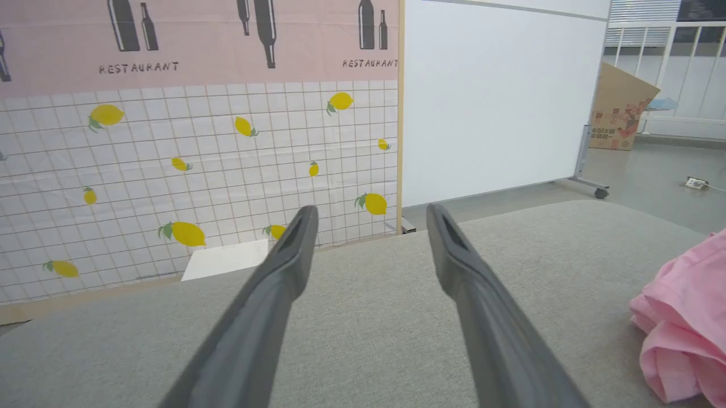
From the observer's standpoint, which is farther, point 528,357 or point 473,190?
point 473,190

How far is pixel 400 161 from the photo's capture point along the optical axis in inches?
34.57

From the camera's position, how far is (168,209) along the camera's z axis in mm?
732

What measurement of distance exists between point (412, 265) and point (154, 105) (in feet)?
2.25

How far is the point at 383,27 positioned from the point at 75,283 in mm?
1074

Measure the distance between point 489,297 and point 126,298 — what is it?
0.43 metres

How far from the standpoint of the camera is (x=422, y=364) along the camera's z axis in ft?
0.76

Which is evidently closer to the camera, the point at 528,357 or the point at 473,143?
the point at 528,357

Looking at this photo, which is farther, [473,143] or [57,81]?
[473,143]

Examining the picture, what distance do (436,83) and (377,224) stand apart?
552 mm

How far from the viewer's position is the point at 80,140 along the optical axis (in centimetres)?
62.1

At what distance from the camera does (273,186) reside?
2.607 feet

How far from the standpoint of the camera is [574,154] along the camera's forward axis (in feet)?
4.45

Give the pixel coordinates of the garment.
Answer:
(687, 317)

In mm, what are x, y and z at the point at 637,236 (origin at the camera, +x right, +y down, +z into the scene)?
(444, 68, 425)

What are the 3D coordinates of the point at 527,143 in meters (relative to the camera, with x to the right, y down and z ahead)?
(0.757, -0.227, 1.243)

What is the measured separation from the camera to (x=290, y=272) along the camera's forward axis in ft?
0.27

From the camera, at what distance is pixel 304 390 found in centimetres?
21.8
